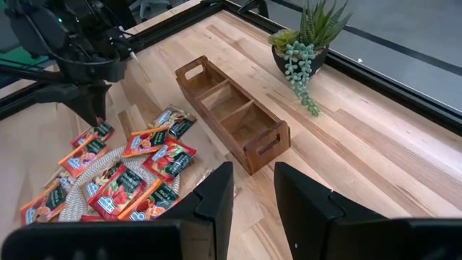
[request] To grasp the red strawberry sachet @ (x=167, y=162), what opening width is needed, in millimetres? No need to be exact.
[reply] 65 millimeters
[request] I'm about to grab the orange sachet already @ (x=146, y=141). How wide is it, in millimetres? No need to be exact.
[reply] 74 millimeters
[request] How far does the camera sit from the red strawberry sachet @ (x=167, y=162), in millimetres? No need to be exact.
[reply] 375 millimeters
[request] From this vantage point, how far off is the wooden three-compartment tray, in millimetres? No need to be exact.
[reply] 389 millimeters
